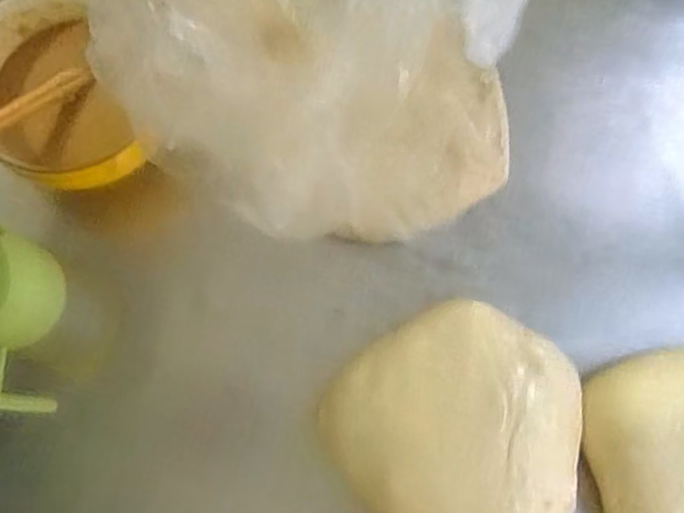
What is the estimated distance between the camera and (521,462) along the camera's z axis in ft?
1.44

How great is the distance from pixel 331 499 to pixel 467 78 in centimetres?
32.7

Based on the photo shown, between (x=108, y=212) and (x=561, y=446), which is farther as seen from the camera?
(x=108, y=212)

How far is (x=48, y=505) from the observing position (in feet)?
1.51

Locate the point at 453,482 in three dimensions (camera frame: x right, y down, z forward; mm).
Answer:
(72, 148, 436)

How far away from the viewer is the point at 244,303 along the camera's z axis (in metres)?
0.50

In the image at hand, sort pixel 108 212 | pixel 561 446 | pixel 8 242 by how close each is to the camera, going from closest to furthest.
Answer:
pixel 8 242
pixel 561 446
pixel 108 212

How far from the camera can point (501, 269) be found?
513mm

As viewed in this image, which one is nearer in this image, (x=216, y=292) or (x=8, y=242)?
(x=8, y=242)

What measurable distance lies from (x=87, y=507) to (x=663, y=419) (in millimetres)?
407

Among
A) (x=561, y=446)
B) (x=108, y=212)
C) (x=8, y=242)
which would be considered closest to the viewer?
(x=8, y=242)

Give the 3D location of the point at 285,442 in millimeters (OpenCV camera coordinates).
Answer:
(-43, 139, 486)

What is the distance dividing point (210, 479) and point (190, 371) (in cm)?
8.1

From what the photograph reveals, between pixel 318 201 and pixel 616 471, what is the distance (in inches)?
11.61

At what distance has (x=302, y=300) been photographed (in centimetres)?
50.1

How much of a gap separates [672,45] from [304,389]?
424mm

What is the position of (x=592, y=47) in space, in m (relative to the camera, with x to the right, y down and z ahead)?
(0.205, -0.172, 0.556)

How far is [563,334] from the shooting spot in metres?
0.52

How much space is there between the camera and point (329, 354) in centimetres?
49.7

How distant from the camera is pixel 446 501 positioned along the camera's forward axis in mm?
436

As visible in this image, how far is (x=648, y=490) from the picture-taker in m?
0.45

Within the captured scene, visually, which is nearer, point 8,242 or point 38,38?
point 8,242
